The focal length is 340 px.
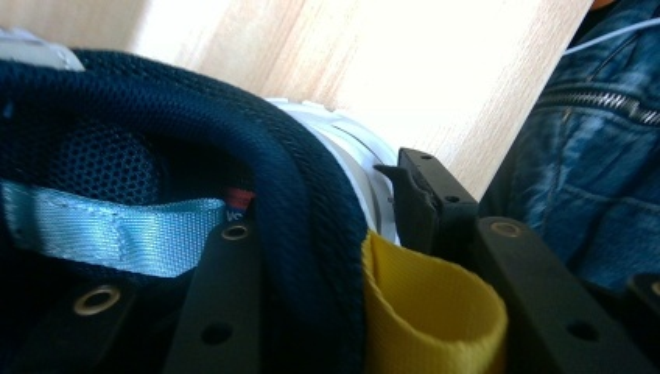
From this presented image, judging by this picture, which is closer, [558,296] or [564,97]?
[558,296]

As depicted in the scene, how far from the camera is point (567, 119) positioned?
21.7cm

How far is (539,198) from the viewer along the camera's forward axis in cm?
22.0

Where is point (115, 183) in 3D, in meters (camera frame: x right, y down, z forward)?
(-0.048, -0.001, 0.075)

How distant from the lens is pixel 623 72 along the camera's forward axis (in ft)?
0.66

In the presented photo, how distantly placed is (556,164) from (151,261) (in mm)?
236

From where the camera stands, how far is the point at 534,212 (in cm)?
22.0

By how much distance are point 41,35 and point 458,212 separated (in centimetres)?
16.5

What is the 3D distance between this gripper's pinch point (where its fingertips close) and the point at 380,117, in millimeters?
51

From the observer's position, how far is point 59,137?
2.79 inches

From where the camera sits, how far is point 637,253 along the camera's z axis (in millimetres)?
185

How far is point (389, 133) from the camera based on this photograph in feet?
0.49

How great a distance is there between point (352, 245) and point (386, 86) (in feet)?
0.32

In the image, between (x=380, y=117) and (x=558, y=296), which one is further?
(x=380, y=117)

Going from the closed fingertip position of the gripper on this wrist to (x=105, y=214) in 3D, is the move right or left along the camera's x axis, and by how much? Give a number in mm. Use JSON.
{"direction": "left", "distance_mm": 54}

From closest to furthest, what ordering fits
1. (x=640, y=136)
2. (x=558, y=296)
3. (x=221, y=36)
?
(x=558, y=296) < (x=221, y=36) < (x=640, y=136)

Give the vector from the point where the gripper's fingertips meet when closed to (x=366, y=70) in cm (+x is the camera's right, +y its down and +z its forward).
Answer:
(1.1, -4.5, 3.6)

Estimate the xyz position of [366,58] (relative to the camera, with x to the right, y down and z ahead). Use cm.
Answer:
(1.5, -5.4, 14.3)

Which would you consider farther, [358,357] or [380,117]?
[380,117]

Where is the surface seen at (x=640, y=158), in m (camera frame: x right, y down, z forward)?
(0.188, -0.018, 0.203)

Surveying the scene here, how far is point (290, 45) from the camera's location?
13.9cm

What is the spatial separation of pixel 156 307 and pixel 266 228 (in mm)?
26

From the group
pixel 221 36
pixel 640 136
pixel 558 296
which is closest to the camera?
pixel 558 296

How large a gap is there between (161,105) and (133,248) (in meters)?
0.03

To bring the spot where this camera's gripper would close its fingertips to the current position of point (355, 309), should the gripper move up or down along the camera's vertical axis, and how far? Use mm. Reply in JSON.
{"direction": "down", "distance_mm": 28}

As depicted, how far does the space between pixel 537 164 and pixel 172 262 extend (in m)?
0.23

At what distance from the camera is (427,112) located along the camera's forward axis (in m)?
0.15
